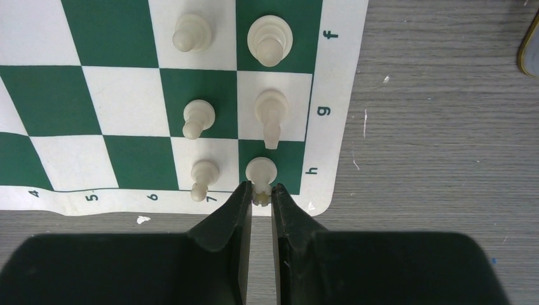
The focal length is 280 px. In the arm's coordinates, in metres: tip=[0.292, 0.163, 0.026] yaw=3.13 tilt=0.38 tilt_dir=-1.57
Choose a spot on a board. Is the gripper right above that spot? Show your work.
Board: pixel (100, 84)
Spot straight below the gripper: (260, 185)
Offset right in the picture ≈ -0.079 m
Offset up in the picture ≈ 0.054 m
Picture right, in the arm's axes = (cos(yaw), sin(yaw)) = (cos(3.13), sin(3.13)) = (-1.000, 0.012)
Picture up, in the arm's axes = (-sin(yaw), cos(yaw)) = (-0.012, -1.000)
Move = offset right · picture right + offset up · picture up = -0.079 · (-1.000, 0.012) + 0.054 · (-0.012, -1.000) = (0.078, -0.055) m
Target = tip + move = (0.292, 0.163) + (0.078, -0.055) = (0.370, 0.108) m
Distance to move = √(0.078² + (-0.055)²) = 0.095 m
Lined up (within 0.02 m)? 0.095 ≥ 0.02, so no
